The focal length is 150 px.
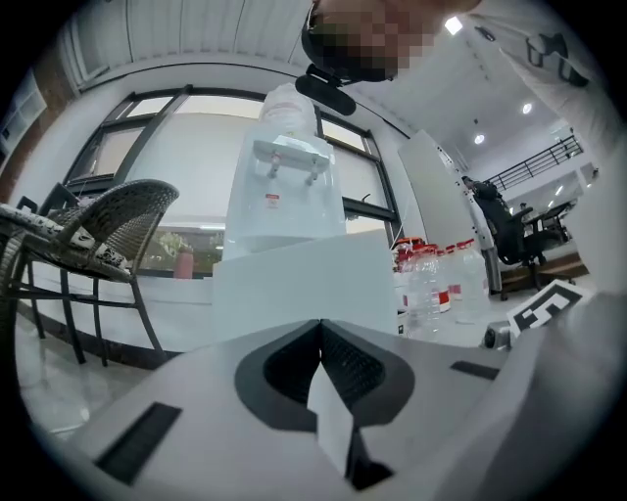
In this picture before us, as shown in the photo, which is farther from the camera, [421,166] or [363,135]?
[363,135]

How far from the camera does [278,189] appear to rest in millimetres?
370

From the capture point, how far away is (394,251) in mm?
1100

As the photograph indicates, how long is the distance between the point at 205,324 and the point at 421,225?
174.5 centimetres

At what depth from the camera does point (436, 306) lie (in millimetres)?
564

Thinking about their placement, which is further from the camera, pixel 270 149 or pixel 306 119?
pixel 306 119

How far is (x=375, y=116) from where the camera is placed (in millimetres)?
1663

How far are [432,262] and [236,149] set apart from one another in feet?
5.26

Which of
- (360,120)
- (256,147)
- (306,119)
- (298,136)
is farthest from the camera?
(360,120)

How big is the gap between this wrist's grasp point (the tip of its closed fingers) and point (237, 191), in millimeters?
316

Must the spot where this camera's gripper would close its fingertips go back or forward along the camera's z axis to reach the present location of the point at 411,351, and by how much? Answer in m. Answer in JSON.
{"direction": "back", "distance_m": 0.054}

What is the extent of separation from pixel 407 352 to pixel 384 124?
260.5cm

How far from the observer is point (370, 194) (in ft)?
4.97

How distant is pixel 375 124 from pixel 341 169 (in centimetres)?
133.4

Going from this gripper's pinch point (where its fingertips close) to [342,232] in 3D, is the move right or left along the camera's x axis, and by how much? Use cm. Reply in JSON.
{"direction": "right", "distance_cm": 6.1}

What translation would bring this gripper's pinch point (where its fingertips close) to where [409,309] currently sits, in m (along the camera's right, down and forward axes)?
(0.477, 0.266, 0.561)

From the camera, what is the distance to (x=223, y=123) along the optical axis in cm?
101.9

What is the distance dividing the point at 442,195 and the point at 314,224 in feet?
4.63

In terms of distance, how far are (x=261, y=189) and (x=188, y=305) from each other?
51.7 centimetres

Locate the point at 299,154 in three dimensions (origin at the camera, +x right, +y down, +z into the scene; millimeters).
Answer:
(-53, -291, 402)

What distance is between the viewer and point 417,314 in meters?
0.66

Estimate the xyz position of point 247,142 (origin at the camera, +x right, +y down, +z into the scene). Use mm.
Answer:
(-190, -295, 330)

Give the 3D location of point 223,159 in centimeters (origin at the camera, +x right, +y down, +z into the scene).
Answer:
(-74.0, -71.4, 95.4)

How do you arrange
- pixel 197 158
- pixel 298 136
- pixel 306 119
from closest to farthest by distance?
1. pixel 298 136
2. pixel 306 119
3. pixel 197 158

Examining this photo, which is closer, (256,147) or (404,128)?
(256,147)

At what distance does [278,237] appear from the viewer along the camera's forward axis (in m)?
0.28

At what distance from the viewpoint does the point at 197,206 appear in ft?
2.69
